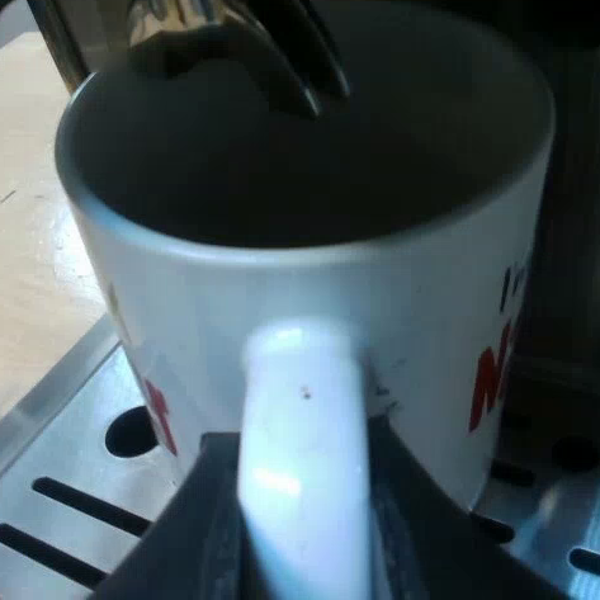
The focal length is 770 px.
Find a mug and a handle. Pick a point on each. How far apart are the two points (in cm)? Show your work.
Mug: at (310, 277), depth ≈ 10.7 cm
Handle: at (305, 495), depth ≈ 9.1 cm
Gap in the image plane ≈ 2.6 cm
Depth gap = 10.7 − 9.1 = 1.6 cm
Total distance = √(gap in the image plane² + depth gap²) = √(2.6² + 1.6²) = 3.1 cm
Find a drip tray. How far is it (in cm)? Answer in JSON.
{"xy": [39, 514], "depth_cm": 20.0}
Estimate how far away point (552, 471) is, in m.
0.181
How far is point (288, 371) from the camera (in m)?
0.106
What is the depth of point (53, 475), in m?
0.210
